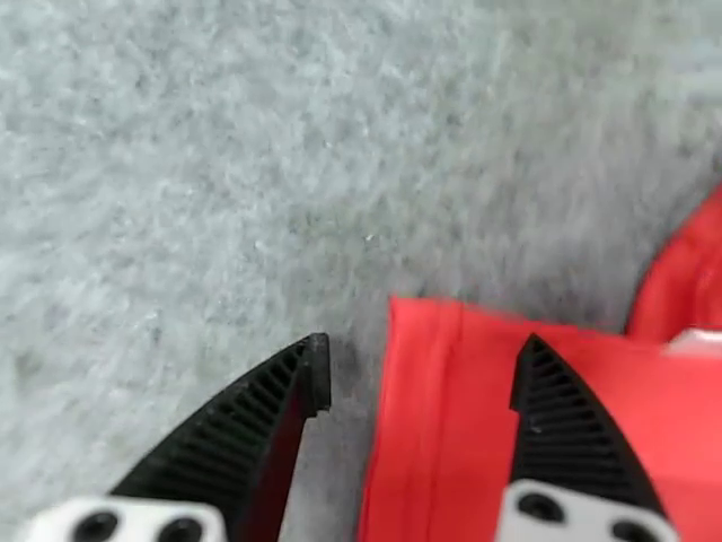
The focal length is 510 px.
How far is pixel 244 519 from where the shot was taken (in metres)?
0.077

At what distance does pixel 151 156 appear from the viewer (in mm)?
111

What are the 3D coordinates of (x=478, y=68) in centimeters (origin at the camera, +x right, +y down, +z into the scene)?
(2.9, -4.4, 11.5)

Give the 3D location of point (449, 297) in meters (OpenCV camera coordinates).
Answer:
(0.025, 0.008, 0.127)

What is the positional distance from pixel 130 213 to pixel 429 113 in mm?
70

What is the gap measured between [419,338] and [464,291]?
0.053 ft

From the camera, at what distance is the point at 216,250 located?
0.117 metres

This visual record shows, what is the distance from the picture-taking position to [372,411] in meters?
0.130

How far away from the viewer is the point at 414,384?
0.124 metres

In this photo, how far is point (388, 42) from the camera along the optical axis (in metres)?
0.112

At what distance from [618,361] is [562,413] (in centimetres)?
4.5

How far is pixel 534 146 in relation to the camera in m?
0.121

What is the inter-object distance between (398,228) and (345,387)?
0.042m

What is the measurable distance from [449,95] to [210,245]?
64mm

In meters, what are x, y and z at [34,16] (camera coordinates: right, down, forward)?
(-0.063, -0.050, 0.103)

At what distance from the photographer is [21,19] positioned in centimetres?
10.3

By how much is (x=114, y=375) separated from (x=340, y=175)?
0.229 ft

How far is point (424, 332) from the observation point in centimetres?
12.4
